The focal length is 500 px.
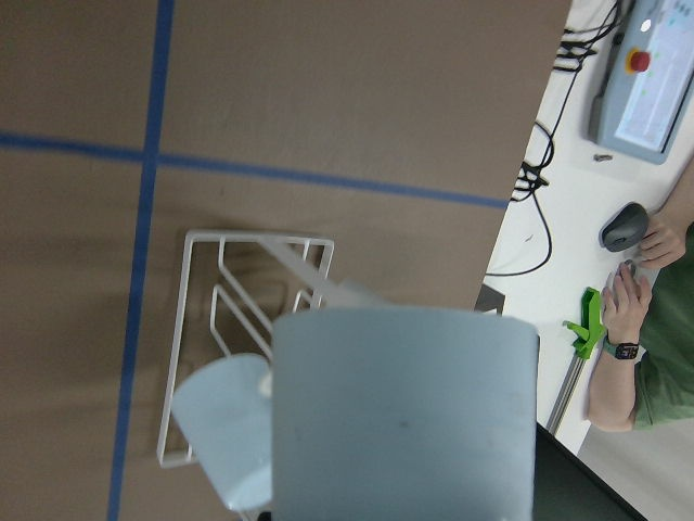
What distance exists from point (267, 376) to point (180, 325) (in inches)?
4.57

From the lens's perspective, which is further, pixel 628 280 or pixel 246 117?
pixel 628 280

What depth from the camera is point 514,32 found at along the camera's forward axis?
0.494 metres

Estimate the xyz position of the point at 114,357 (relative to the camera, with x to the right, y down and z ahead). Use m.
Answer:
(-0.189, 0.080, 0.405)

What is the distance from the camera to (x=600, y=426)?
1.147 m

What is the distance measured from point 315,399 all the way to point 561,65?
0.653 metres

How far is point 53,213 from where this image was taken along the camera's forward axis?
0.342 m

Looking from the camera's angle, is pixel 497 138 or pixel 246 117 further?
pixel 497 138

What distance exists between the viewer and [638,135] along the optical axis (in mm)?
804

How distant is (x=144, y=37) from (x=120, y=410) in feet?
0.976

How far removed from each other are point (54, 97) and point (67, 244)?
10.0 cm

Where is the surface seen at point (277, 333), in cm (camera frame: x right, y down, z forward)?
(-1.7, 1.8, 12.0)

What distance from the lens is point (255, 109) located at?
38.8 centimetres

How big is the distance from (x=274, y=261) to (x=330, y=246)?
54 millimetres

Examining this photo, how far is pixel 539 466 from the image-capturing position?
0.628 meters

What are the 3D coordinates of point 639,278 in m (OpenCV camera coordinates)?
(0.592, 0.040, 1.019)

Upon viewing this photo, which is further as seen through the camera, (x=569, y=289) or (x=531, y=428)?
(x=569, y=289)

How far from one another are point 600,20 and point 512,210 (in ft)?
0.940

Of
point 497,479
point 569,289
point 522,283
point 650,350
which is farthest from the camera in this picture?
point 650,350

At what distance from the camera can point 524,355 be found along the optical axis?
0.113 m

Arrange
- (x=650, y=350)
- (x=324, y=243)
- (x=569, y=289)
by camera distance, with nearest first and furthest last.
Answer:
(x=324, y=243)
(x=569, y=289)
(x=650, y=350)

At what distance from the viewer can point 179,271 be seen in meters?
0.406

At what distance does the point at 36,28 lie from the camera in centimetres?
30.0
